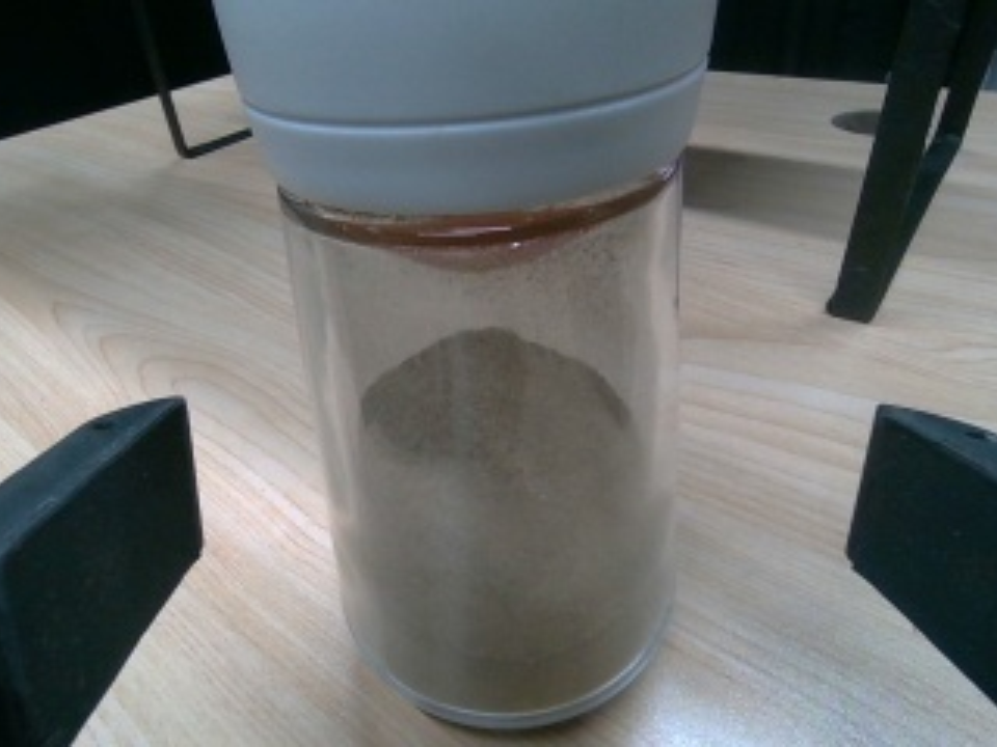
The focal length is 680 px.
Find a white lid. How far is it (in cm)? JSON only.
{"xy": [440, 107], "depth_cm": 6.3}
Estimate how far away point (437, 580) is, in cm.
10.1
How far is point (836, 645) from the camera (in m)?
0.13
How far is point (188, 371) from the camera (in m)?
0.21
